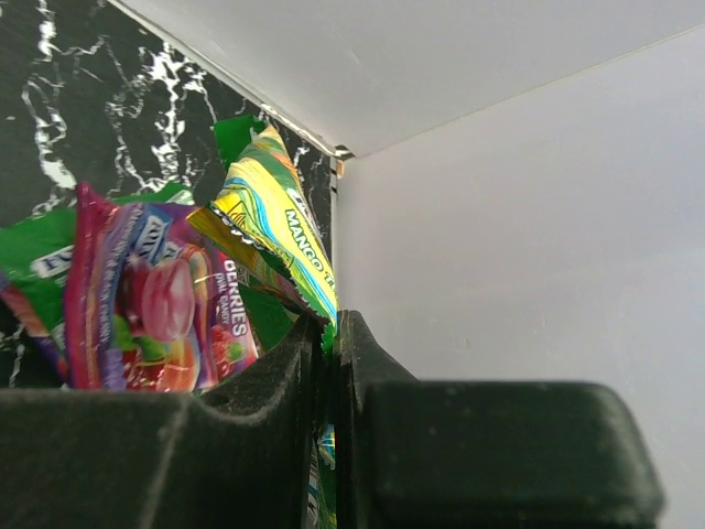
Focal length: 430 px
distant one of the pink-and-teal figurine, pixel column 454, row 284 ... no pink-and-teal figurine in view
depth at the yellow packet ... 12.5 centimetres
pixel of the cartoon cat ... no cartoon cat in view
